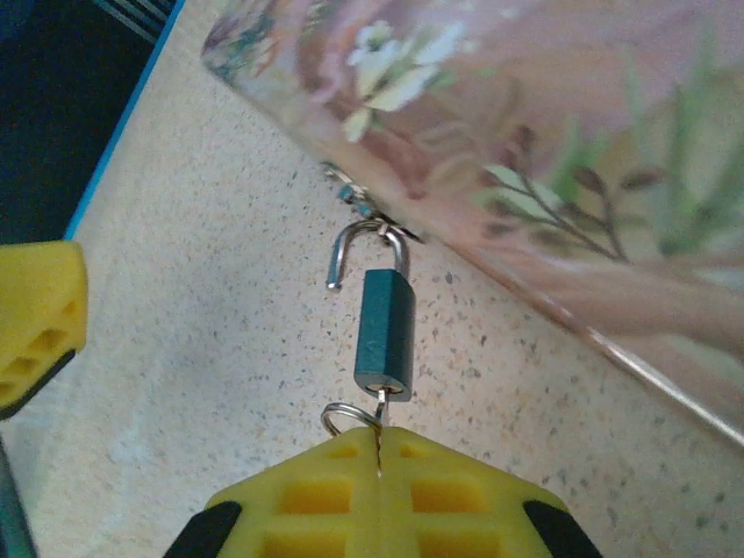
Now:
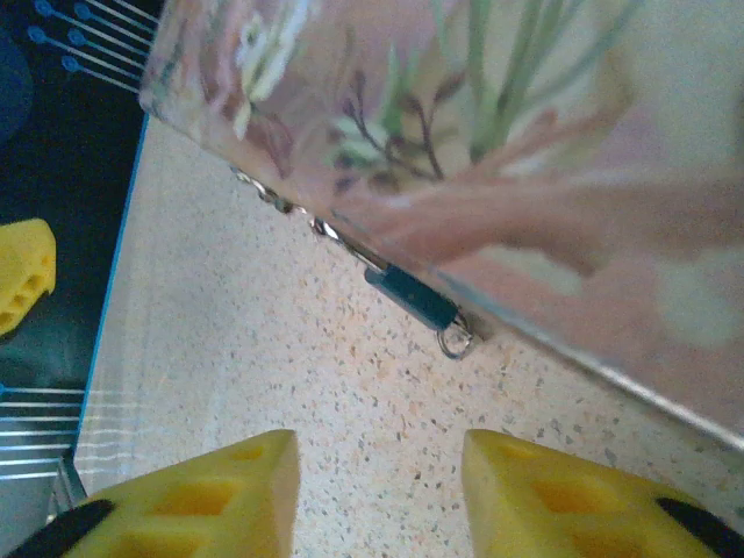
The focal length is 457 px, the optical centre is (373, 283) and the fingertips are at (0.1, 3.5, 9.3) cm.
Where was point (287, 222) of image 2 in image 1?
[304, 216]
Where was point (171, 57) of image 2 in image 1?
[254, 25]
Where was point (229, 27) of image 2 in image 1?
[342, 22]
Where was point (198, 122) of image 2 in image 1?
[290, 107]
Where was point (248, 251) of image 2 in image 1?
[252, 233]
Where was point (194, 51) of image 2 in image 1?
[290, 31]
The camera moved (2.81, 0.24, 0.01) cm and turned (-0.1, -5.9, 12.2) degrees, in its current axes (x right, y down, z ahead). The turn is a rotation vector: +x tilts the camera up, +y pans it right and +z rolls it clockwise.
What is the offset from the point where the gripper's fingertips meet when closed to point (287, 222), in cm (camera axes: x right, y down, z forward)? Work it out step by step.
Same point in image 1: (304, 216)
Lens distortion: small
With the camera's turn undone = (304, 216) rotated by (0.1, 5.9, -12.2) degrees = (339, 227)
Parallax in x = 339 - 287 = 52 px
Pixels from centre = 339 - 373 = -34 px
Depth = (focal length * move right - pixels from centre * move ahead) / parallax = (457 * 2.81 - (-34) * 0.01) / 52 = (1284.17 - (-0.34)) / 52 = 1284.51 / 52 = 24.7 cm
Right of the camera = (x - centre x) * depth / focal length = (287 - 373) * 24.7 / 457 = -4.6 cm
Down from the camera = (y - centre y) * depth / focal length = (222 - 283) * 24.7 / 457 = -3.3 cm
Offset = (right, down, depth) - fingertips = (-4.6, -3.3, 24.7) - (0.1, 3.5, 9.3) = (-4.7, -6.8, 15.4) cm
Between the fingers? no
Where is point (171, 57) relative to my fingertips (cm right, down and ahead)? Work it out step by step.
Same point in image 1: (254, 25)
Lens distortion: small
With the camera's turn undone = (254, 25) rotated by (0.1, 5.9, -12.2) degrees = (253, 56)
Parallax in x = 253 - 171 = 82 px
Pixels from centre = 253 - 373 = -120 px
Depth = (focal length * move right - pixels from centre * move ahead) / parallax = (457 * 2.81 - (-120) * 0.01) / 82 = (1284.17 - (-1.2)) / 82 = 1285.37 / 82 = 15.7 cm
Right of the camera = (x - centre x) * depth / focal length = (171 - 373) * 15.7 / 457 = -6.9 cm
Down from the camera = (y - centre y) * depth / focal length = (57 - 283) * 15.7 / 457 = -7.8 cm
Offset = (right, down, depth) - fingertips = (-6.9, -7.8, 15.7) - (0.1, 3.5, 9.3) = (-7.0, -11.3, 6.4) cm
Between the fingers? no
